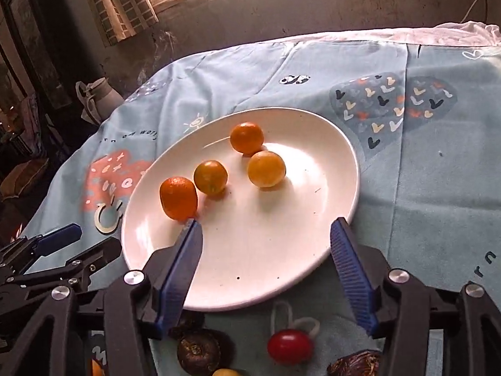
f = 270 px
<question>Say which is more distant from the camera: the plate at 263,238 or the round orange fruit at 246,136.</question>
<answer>Farther: the round orange fruit</answer>
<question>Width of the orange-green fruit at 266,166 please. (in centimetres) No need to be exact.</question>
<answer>Probably around 4 cm.</answer>
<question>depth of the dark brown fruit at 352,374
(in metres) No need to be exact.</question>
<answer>Around 0.12 m.</answer>
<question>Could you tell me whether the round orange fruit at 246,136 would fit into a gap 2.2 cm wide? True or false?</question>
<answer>false</answer>
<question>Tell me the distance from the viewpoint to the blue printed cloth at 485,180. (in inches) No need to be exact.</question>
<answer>Its depth is about 8 in.</answer>
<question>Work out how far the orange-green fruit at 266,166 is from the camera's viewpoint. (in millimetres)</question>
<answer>I'd estimate 269 mm.</answer>
